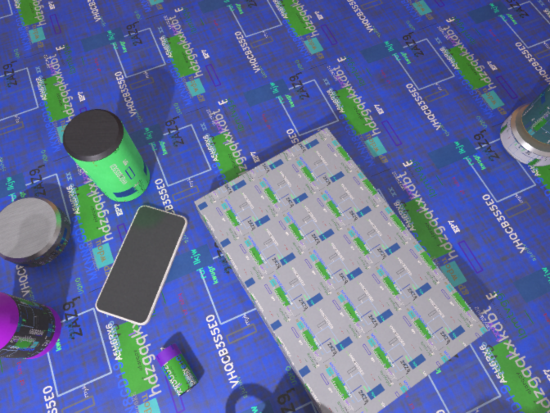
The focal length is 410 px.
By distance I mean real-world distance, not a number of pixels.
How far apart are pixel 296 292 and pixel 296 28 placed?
431 mm

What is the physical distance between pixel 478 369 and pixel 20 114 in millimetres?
691

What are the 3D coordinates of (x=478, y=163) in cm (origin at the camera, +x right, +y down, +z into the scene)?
(27.9, -5.9, 57.7)

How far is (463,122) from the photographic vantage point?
601 mm

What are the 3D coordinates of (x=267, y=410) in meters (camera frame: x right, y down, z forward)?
(-0.009, 0.226, 0.456)

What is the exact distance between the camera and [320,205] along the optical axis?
1.607 ft

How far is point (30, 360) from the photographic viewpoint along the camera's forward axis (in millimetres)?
467

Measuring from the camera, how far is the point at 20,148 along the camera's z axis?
568 millimetres

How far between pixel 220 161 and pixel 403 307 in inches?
11.78

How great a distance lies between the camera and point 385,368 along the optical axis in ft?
1.396

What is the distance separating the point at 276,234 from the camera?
1.558 feet

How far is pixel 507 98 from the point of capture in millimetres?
618

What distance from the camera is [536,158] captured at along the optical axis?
1.826ft

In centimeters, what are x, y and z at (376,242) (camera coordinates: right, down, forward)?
(11.5, 4.1, 47.5)

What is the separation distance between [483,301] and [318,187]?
24.2cm

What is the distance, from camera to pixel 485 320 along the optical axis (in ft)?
1.638

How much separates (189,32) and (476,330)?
57.5 centimetres
